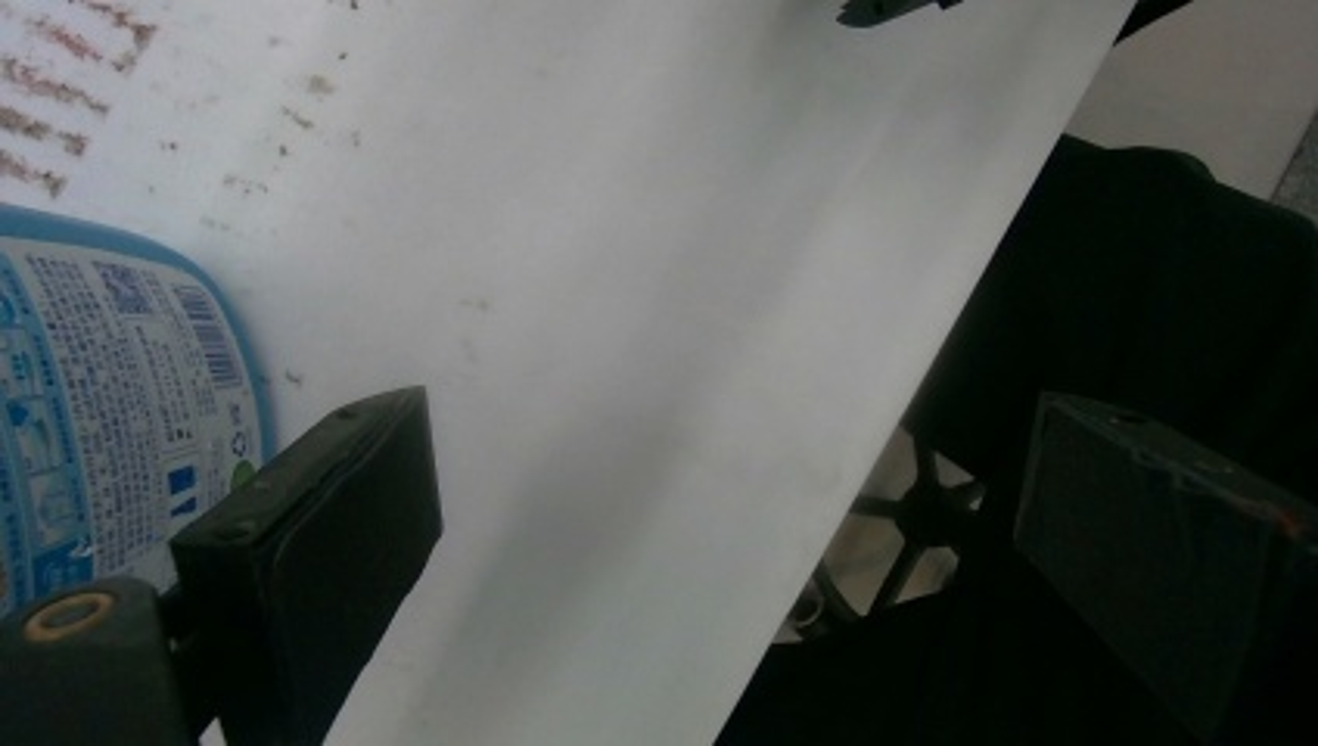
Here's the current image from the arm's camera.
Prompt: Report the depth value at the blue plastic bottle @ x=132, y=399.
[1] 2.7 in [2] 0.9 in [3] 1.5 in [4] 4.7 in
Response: [4]

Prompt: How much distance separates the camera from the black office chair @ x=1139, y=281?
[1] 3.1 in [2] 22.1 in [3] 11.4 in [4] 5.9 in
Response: [3]

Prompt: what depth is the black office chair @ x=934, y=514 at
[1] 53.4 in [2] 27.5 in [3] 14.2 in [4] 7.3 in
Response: [2]

